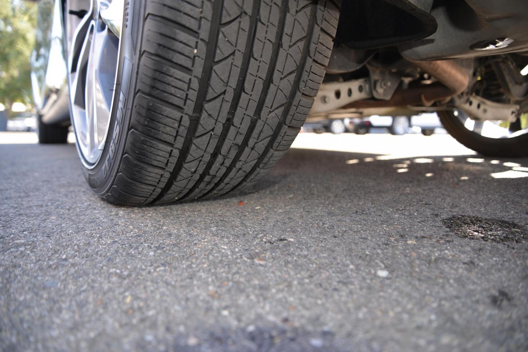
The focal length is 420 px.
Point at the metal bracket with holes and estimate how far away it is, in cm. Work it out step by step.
Position in the image: (486, 109)
Edges: (454, 101), (516, 115)
Size in the image = √((516 - 454)² + (115 - 101)²) = 64 px
Real size ≈ 32.8 cm
Distance = focal length · real size / size in the image = 420 · 32.8 / 64 = 215.2 cm
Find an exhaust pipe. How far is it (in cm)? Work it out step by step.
Position in the image: (427, 92)
Edges: (343, 108), (467, 73)
Size in the image = √((467 - 343)² + (108 - 73)²) = 129 px
Real size ≈ 53.7 cm
Distance = focal length · real size / size in the image = 420 · 53.7 / 129 = 174.8 cm
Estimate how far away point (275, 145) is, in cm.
131.5
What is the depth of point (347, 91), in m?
1.659
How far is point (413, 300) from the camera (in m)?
0.964
